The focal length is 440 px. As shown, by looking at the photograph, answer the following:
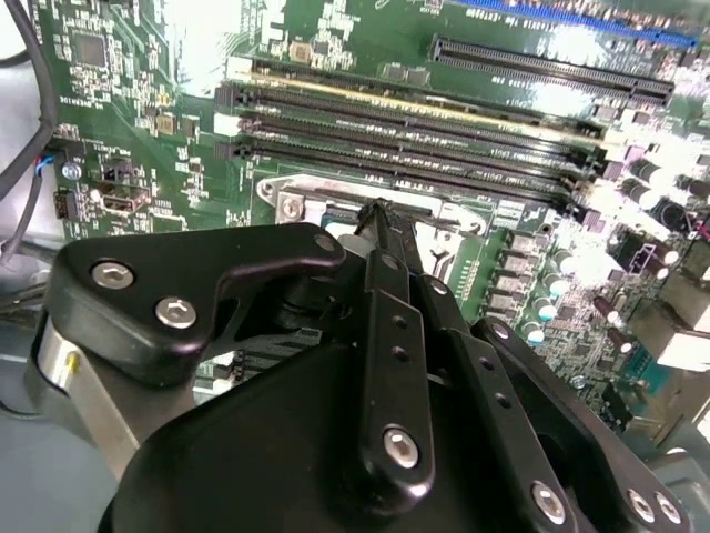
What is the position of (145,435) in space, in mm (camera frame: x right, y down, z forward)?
(-31, 26, 65)

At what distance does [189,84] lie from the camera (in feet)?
0.58

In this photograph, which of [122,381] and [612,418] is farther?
[612,418]

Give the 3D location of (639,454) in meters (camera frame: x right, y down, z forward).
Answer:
(0.150, 0.101, 0.229)

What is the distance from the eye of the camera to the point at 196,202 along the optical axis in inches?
7.93

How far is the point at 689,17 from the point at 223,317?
19.0 centimetres

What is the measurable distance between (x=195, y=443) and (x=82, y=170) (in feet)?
0.60

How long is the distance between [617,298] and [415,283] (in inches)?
5.39

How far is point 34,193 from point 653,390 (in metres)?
0.30

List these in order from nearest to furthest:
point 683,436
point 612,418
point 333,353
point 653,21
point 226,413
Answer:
point 226,413 → point 333,353 → point 653,21 → point 683,436 → point 612,418

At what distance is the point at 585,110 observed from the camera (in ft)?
0.57

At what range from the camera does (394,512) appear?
0.06m

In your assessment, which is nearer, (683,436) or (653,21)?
(653,21)

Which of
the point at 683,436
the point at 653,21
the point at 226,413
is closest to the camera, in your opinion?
the point at 226,413

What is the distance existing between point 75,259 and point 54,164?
0.16 meters

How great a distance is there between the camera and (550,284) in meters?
0.20

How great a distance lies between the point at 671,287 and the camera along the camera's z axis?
204 millimetres

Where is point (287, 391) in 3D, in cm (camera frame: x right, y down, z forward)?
(-1.1, 2.2, 7.5)

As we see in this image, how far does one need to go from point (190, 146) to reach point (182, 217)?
3.5 cm

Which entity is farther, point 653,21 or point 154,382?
point 653,21

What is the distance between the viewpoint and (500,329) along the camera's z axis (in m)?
0.13

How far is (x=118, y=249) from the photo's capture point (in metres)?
0.08

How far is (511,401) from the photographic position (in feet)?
0.28
